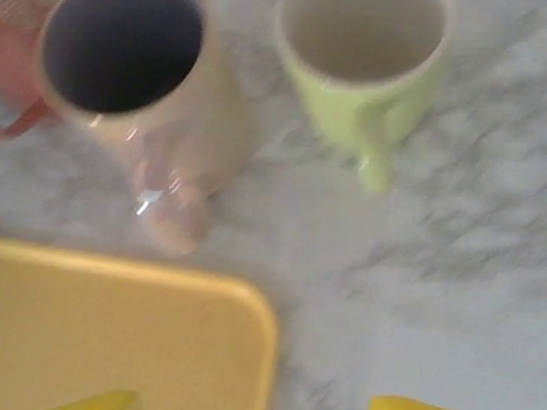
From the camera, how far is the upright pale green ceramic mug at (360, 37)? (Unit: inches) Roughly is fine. about 12 inches
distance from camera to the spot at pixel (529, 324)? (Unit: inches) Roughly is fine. about 12 inches
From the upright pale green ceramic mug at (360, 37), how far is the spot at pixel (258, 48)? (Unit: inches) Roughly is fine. about 4 inches
